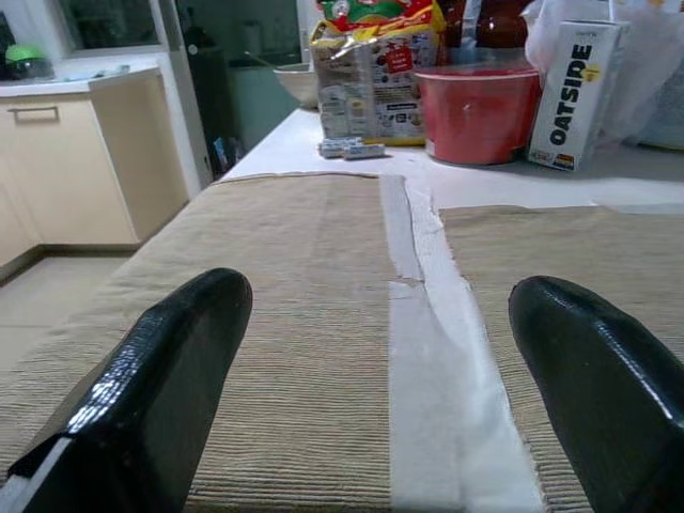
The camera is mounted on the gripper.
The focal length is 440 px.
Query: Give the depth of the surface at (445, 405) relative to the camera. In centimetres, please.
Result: 16.4 centimetres
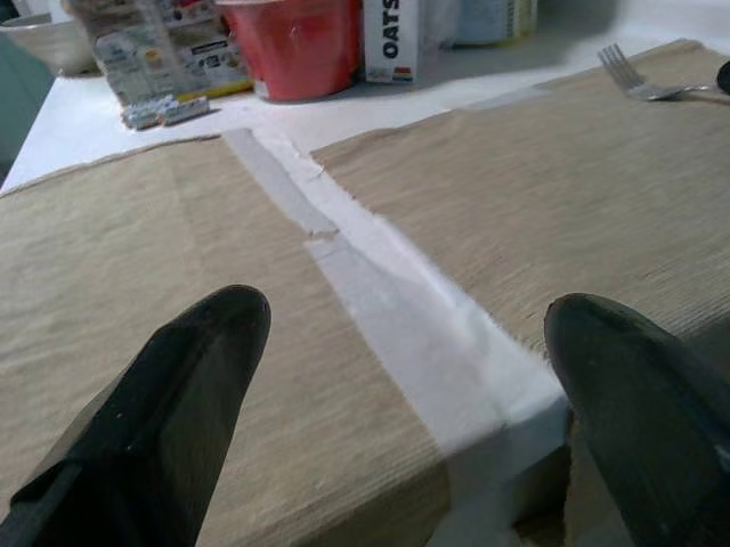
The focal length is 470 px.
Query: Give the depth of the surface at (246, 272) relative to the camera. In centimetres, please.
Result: 21.4 centimetres
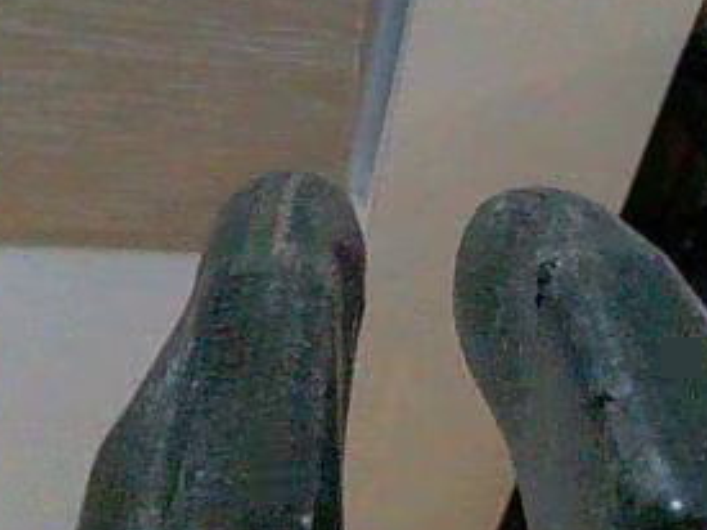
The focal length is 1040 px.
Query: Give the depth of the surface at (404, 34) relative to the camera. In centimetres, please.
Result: 31.9 centimetres
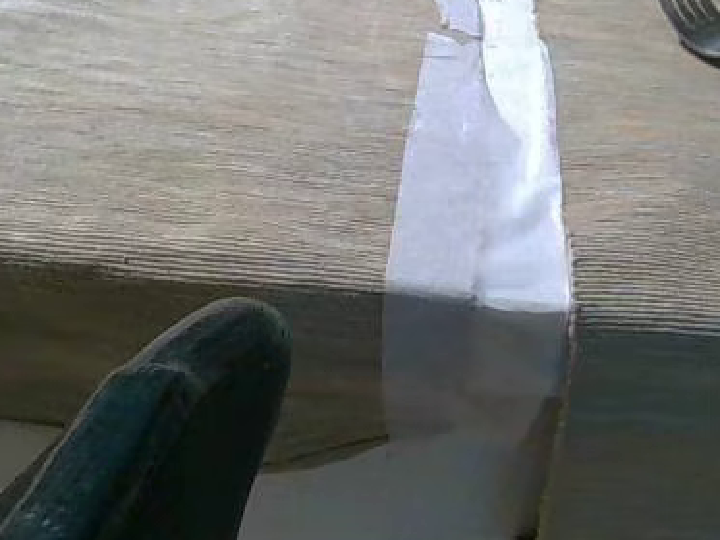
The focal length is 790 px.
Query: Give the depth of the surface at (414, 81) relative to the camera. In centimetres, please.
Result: 25.3 centimetres
